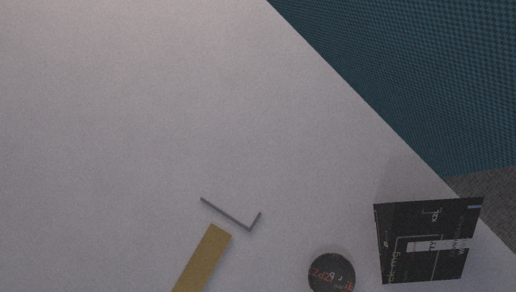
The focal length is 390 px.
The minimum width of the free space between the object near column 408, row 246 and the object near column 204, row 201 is 13.5 cm.
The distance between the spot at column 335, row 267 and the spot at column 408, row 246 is 8.6 cm.
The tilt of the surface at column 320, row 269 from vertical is 90 degrees.
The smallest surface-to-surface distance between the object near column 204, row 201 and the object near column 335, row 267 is 7.9 cm.
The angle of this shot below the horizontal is 80 degrees.
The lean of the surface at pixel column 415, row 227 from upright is 52 degrees.
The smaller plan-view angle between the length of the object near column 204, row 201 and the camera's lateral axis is 33 degrees.
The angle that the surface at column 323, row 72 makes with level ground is 0 degrees.
